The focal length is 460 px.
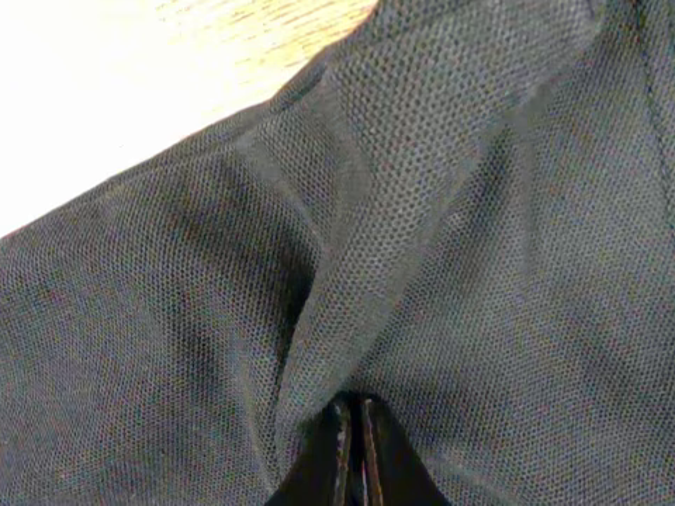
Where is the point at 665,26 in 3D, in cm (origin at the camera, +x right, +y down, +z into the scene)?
(5.7, -4.0, 7.5)

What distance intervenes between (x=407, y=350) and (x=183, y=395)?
53 mm

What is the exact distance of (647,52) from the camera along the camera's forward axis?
7.7 cm

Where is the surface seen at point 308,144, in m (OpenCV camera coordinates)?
(-0.005, -0.021, 0.088)

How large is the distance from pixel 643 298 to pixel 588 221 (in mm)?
18

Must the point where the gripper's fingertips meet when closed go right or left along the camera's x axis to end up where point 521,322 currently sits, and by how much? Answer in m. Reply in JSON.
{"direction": "right", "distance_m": 0.031}

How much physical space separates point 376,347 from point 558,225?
0.142 feet

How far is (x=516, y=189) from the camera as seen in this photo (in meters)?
0.09

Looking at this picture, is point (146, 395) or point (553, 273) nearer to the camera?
point (553, 273)

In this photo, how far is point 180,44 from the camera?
95 millimetres

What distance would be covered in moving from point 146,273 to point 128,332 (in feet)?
0.05

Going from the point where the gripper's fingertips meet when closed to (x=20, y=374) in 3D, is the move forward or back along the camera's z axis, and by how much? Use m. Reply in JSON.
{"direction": "forward", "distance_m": 0.022}

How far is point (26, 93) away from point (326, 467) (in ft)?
0.33

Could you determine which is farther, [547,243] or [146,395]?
[146,395]

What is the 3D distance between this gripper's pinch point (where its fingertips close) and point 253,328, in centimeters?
3.0

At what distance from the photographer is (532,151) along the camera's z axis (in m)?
0.09

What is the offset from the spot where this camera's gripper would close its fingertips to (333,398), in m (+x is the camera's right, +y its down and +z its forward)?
(-0.006, -0.004, 0.001)

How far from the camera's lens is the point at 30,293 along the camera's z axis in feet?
0.36

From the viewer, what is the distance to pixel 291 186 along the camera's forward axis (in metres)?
0.09

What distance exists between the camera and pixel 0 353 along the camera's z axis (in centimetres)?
11.6

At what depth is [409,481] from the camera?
0.06 metres

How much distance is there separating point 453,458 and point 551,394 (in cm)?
2.4

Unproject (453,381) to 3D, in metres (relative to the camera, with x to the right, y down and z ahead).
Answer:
(0.024, 0.026, 0.092)

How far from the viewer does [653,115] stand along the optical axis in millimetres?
78
